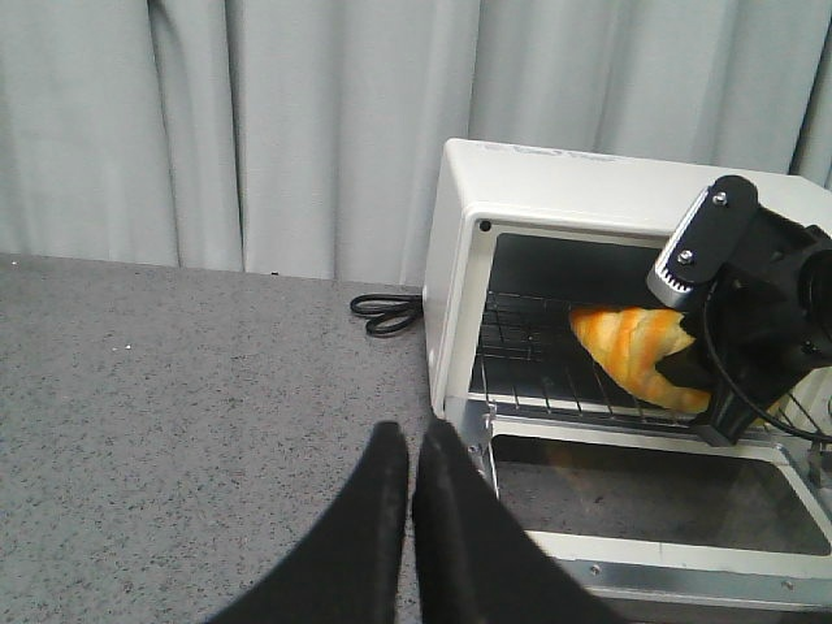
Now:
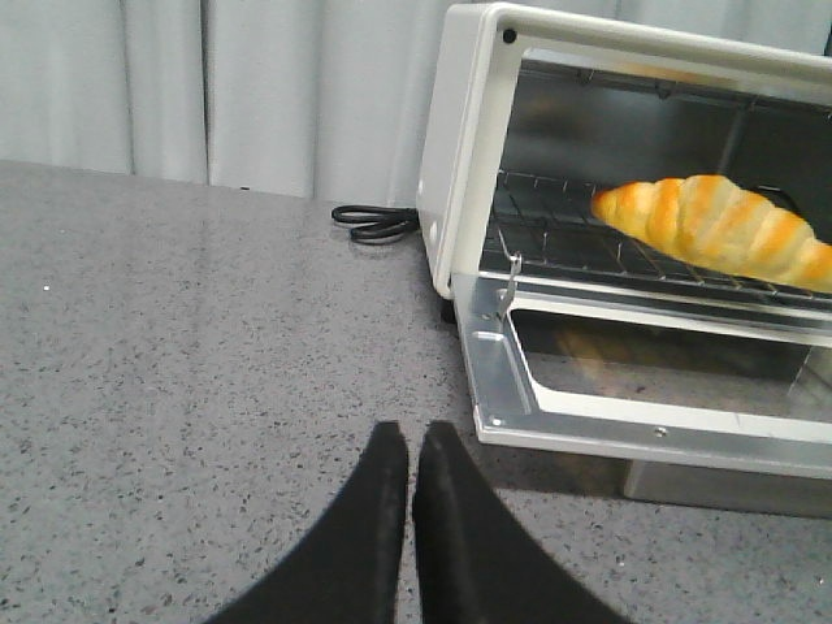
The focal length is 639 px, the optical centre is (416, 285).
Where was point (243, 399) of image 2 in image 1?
[279, 527]
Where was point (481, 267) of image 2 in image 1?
[471, 388]
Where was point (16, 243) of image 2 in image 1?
[92, 364]
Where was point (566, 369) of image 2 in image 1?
[540, 479]
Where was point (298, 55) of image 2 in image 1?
[318, 163]
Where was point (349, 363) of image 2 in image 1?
hidden
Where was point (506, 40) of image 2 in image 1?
[483, 229]
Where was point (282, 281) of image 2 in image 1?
[308, 389]
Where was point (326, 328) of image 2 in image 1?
[344, 443]
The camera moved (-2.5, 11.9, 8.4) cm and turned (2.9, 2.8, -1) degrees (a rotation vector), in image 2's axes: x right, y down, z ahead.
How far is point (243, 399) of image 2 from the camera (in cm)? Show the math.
Match in image 1: (279, 527)
Lens distortion: small
Corrected for the turn = (279, 527) rotated by (-2.9, -2.8, 1) degrees = (238, 565)
Parallax in y = 565 - 399 = 166 px
Pixels from centre = 565 - 285 = 280 px
Depth = (focal length * move down - pixels from centre * move ahead) / parallax = (639 * 11.9 - 280 * 8.4) / 166 = (7604.1 - 2352) / 166 = 5252.1 / 166 = 31.6 cm
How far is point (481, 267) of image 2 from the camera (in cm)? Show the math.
Match in image 1: (471, 388)
Lens distortion: small
Corrected for the turn = (471, 388) rotated by (-2.9, -2.8, 1) degrees = (438, 422)
Parallax in y = 422 - 267 = 155 px
Pixels from centre = 422 - 285 = 137 px
Depth = (focal length * move down - pixels from centre * move ahead) / parallax = (639 * 11.9 - 137 * 8.4) / 155 = (7604.1 - 1150.8) / 155 = 6453.3 / 155 = 41.6 cm
